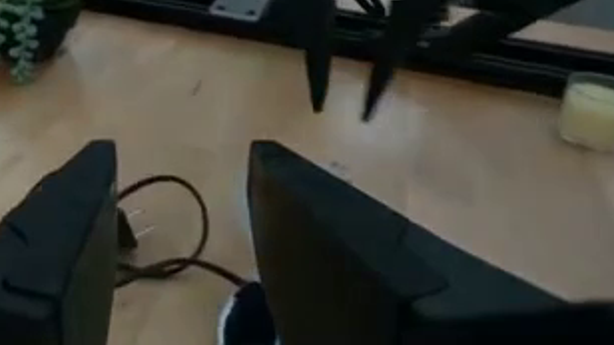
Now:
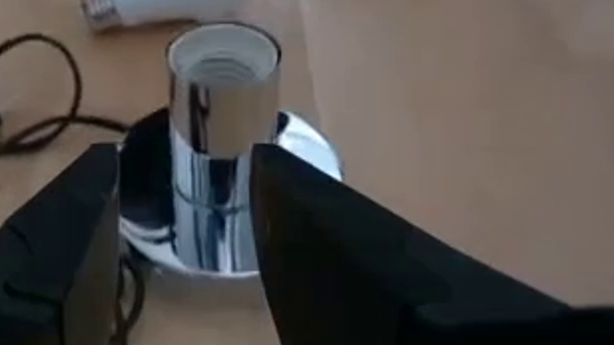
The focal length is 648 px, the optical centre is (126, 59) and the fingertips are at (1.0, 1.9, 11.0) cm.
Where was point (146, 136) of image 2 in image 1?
[260, 299]
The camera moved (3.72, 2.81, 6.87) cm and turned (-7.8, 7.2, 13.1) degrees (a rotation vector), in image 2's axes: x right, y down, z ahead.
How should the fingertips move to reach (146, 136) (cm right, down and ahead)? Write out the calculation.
In image 1: (260, 299)
Lens distortion: small
Corrected for the turn = (260, 299) rotated by (7.8, -7.2, -13.1) degrees = (212, 175)
Disparity in x = 212 - 146 = 66 px
Pixels from centre = 212 - 126 = 86 px
Depth = (focal length * move right - pixels from centre * move ahead) / disparity = (648 * 3.72 - 86 * 6.87) / 66 = (2410.56 - 590.82) / 66 = 1819.74 / 66 = 27.6 cm
Right of the camera = (x - centre x) * depth / focal length = (146 - 126) * 27.6 / 648 = 0.9 cm
Down from the camera = (y - centre y) * depth / focal length = (136 - 59) * 27.6 / 648 = 3.3 cm
Offset = (right, down, depth) - fingertips = (0.9, 3.3, 27.6) - (1.0, 1.9, 11.0) = (-0.1, 1.4, 16.6) cm
Would the fingertips close on that exact spot? no
